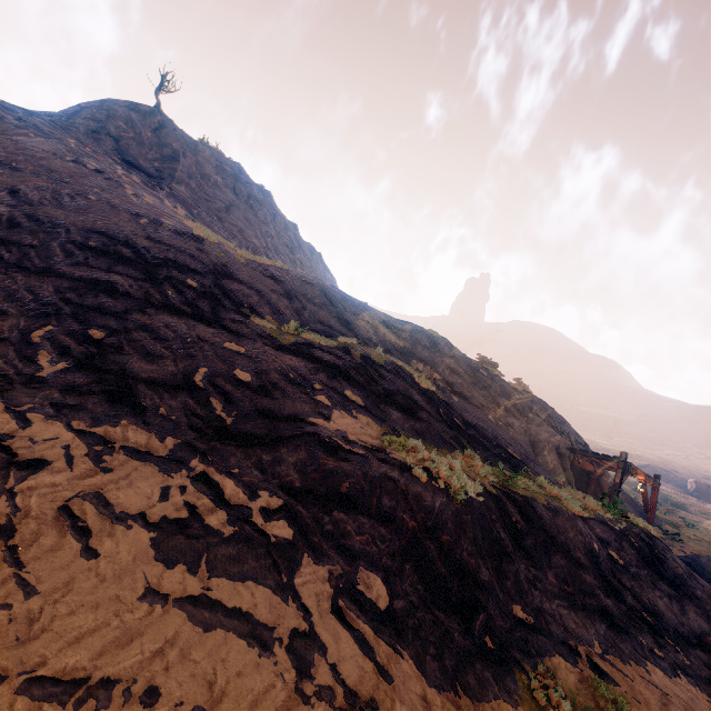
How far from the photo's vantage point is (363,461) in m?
5.71

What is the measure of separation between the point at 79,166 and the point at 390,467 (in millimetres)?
19470

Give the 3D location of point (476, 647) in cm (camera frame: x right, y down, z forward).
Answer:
(151, 364, 444)

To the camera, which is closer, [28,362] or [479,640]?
[479,640]

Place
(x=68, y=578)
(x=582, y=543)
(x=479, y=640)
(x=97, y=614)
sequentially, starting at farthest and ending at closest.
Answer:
(x=582, y=543) → (x=479, y=640) → (x=68, y=578) → (x=97, y=614)

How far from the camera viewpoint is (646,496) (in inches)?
664

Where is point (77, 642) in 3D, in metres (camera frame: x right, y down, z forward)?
(-2.05, 2.12, 2.62)

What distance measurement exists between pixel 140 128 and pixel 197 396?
99.2 feet

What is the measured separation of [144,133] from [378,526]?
1307 inches

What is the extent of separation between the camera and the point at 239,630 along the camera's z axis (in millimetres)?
3176

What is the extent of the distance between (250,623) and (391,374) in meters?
7.79

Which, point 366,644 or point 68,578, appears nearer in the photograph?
point 68,578

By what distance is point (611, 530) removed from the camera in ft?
27.9

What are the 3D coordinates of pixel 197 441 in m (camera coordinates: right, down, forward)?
(-2.39, 1.30, 5.38)

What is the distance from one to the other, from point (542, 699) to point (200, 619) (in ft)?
13.3

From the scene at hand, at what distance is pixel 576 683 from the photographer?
459cm

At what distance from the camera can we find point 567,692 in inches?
174

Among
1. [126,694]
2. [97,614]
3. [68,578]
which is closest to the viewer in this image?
[126,694]

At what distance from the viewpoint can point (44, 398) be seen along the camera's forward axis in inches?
205

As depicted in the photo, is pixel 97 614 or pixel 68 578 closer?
pixel 97 614

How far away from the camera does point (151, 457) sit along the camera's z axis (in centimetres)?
475

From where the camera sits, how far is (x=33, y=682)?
233 cm

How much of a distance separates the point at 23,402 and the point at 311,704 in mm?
5239
